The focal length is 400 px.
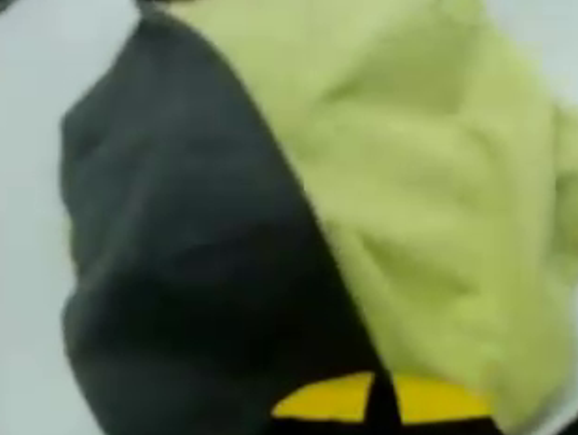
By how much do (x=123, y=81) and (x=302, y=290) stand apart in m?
0.19

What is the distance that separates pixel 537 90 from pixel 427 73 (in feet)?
0.17

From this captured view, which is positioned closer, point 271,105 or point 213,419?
point 213,419

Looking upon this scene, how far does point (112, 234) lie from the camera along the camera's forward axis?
0.14 m

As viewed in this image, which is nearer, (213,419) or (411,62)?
(213,419)

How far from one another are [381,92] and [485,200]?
0.236 feet

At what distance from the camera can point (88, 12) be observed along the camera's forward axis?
16.81 inches

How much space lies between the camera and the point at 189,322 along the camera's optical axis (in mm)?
119

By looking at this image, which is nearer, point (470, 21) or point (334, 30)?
point (470, 21)

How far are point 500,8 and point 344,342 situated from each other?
242 mm

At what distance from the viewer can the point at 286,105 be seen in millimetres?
192

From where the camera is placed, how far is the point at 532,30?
0.648 feet

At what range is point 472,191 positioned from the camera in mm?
137

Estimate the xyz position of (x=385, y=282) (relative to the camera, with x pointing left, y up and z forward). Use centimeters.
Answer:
(-3.3, -2.3, 13.3)

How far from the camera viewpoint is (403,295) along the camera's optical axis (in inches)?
5.15

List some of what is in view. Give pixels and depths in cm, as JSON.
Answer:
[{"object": "garment", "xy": [383, 146], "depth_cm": 16.0}]

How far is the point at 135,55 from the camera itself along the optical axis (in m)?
0.25

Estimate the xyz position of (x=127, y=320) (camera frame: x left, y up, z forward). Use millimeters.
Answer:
(53, -32, 117)
